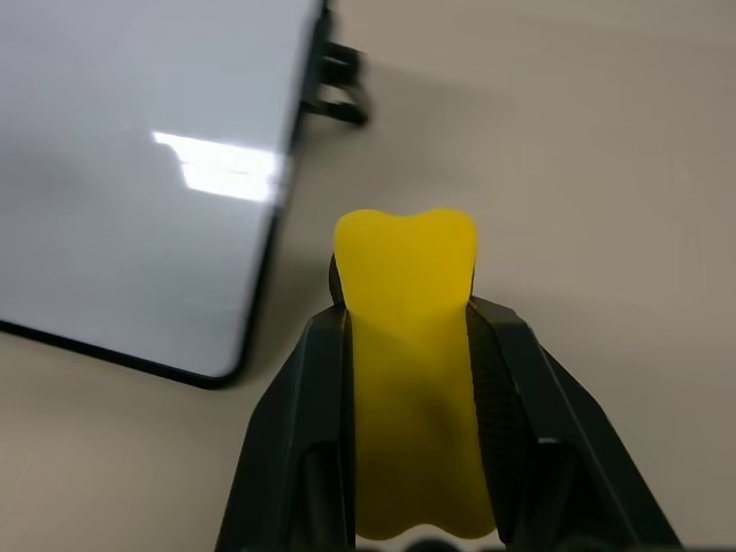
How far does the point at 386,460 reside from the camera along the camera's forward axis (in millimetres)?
80

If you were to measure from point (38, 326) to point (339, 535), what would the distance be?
16.9cm

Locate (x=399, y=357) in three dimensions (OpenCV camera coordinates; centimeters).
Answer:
(0.7, 1.6, 8.9)

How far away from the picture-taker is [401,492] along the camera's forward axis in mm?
77

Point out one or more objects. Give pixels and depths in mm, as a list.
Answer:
- eraser [409,344]: 90 mm

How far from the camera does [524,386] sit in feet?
0.22

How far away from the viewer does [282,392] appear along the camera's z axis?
6.9cm

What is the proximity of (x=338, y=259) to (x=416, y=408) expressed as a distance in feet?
0.11

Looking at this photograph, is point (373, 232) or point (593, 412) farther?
point (373, 232)

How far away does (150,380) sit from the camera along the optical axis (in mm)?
178

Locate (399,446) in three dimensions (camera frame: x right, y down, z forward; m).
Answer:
(0.007, 0.031, 0.082)

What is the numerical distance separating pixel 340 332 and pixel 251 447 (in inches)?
1.04

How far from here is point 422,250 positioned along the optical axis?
9.8 cm

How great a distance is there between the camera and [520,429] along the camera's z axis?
65mm

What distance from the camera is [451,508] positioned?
0.08 m

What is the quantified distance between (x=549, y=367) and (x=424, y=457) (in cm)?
2.8

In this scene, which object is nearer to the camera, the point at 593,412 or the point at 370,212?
the point at 593,412
